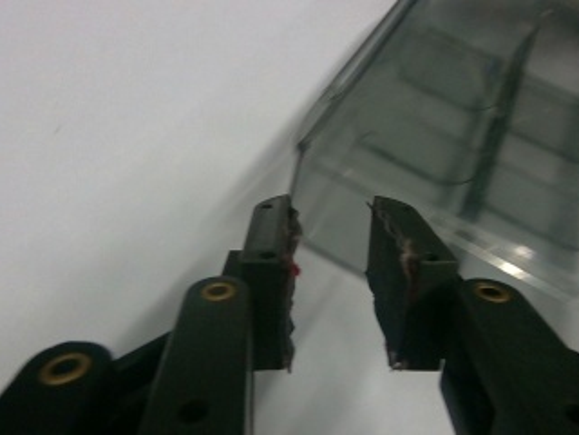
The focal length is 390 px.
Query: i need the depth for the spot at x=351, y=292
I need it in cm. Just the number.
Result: 14.9
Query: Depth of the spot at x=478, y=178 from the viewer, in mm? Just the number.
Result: 190
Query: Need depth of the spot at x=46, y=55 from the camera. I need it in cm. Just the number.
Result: 19.1
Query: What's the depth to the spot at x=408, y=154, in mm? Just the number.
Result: 190
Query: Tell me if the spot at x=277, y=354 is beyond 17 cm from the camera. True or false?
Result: false
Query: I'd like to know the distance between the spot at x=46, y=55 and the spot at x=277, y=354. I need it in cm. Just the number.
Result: 19.3
